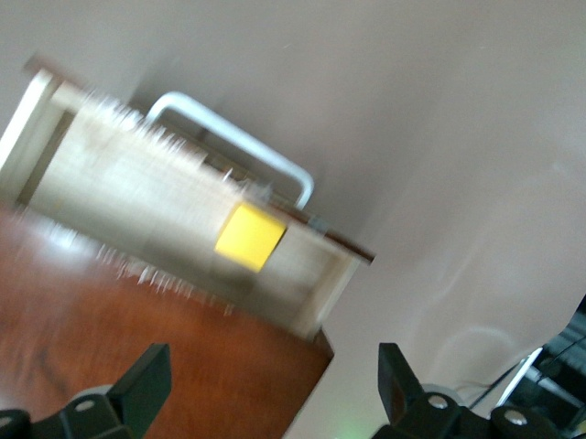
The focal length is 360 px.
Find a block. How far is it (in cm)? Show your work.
Location: (249, 236)
Edge pixels: (235, 261), (263, 211)
Size in the image = √((263 − 235)² + (261 − 211)²) = 57 px
Actual size ≈ 5.7 cm
Depth = focal length × actual size ÷ size in the image = 360 × 5.7 ÷ 57 = 36.0 cm
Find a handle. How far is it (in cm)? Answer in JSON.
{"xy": [238, 138], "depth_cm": 47.6}
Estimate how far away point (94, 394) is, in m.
0.117
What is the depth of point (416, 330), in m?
0.594
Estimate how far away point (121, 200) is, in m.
0.347
